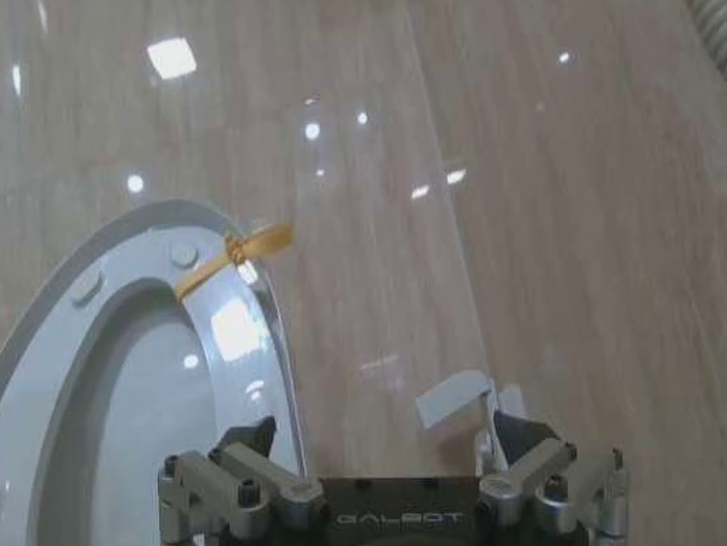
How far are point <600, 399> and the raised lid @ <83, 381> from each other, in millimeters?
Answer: I get 527 millimeters.
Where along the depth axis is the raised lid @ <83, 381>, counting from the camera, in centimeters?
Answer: I'd estimate 48.9 centimeters.
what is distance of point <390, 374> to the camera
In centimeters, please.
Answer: It's about 77.8 centimeters away.
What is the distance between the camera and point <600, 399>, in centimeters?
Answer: About 43.4 centimeters.
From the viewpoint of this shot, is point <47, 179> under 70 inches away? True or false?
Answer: true
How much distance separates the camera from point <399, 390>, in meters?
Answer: Depth: 0.772 meters.
